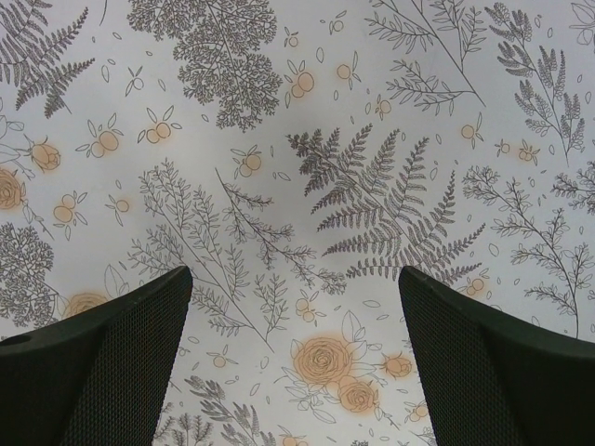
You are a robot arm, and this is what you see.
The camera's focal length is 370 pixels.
sensor-to-spot at (440,153) distance: 24 centimetres
the spot at (496,128) depth estimate: 23 centimetres
camera-to-spot at (507,176) distance: 24 centimetres
the spot at (401,102) → the spot at (535,413) length: 20 centimetres
the spot at (401,102) z-depth: 23 centimetres
depth offset the spot at (499,67) relative to the spot at (535,413): 16 centimetres
